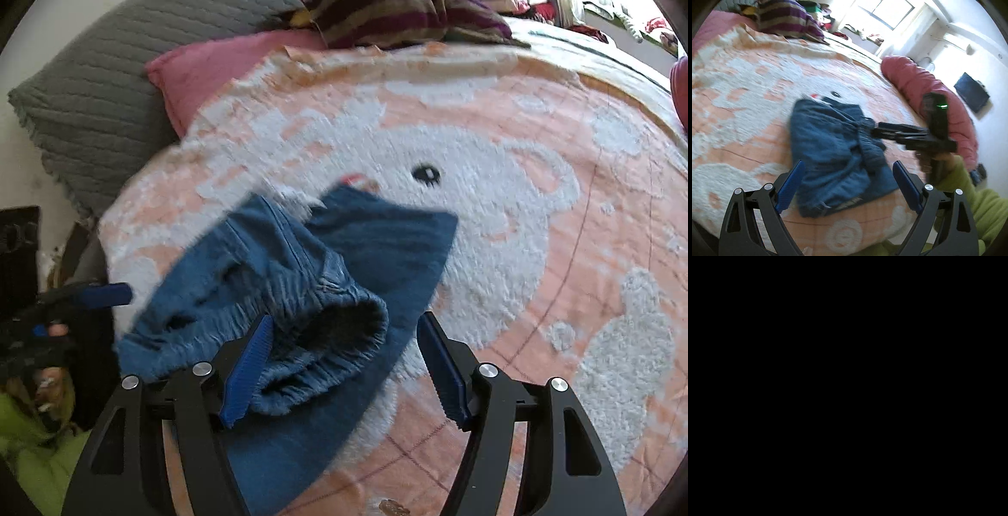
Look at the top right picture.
**Question:** Tell me the distance between the rolled pink quilt at column 926, row 81 and the spot at column 926, row 135.
**Answer:** About 62.8 centimeters

**Question:** Calculate the distance from the spot at column 852, row 169 to the spot at column 866, row 45.
**Answer:** About 302.0 centimeters

**Question:** What distance separates the spot at column 860, row 142 from the spot at column 918, row 113?
**Answer:** About 65.8 centimeters

**Question:** From the camera's point of view, is the spot at column 918, row 113 more than 30 centimeters away? Write 1 for yes and 0 for no.
**Answer:** 1

**Question:** Is the rolled pink quilt at column 926, row 81 out past 32 centimeters from the camera? Write 1 for yes and 0 for no.
**Answer:** 1

**Question:** Q: distance between the spot at column 856, row 36 and the spot at column 807, row 157?
**Answer:** About 295.2 centimeters

**Question:** What distance separates the spot at column 866, row 45 from the camera?
**Answer:** About 234.8 centimeters

**Question:** As seen in the photo, which lies farther from the camera: the spot at column 852, row 169 or the spot at column 856, row 36?
**Answer:** The spot at column 856, row 36

